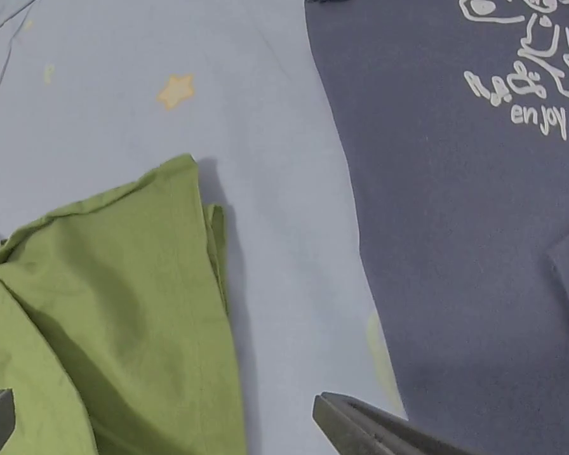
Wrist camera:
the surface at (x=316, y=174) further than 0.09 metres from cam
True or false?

True.

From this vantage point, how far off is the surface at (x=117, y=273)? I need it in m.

Approximately 0.178 metres.

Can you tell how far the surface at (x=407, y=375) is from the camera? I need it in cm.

Approximately 14.1 centimetres.

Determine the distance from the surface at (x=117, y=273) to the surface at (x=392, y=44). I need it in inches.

Approximately 8.9 inches.

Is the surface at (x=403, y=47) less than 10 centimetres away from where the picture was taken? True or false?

False.

